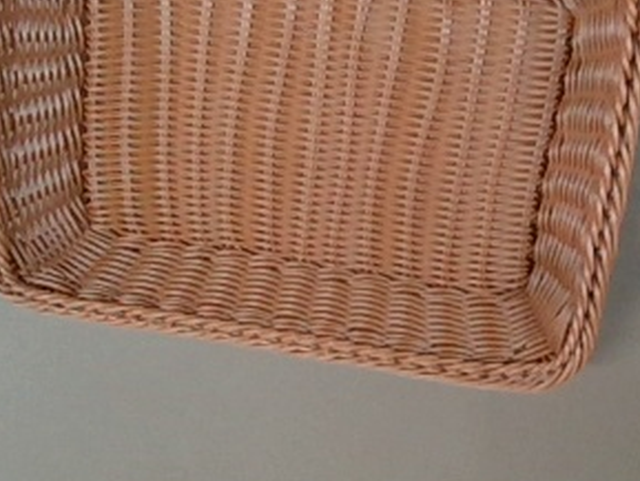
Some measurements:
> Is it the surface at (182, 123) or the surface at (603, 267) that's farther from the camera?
surface at (182, 123)
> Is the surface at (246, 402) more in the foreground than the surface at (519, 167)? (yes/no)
No
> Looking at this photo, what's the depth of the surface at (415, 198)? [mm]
502
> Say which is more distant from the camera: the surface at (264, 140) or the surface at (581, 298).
surface at (264, 140)
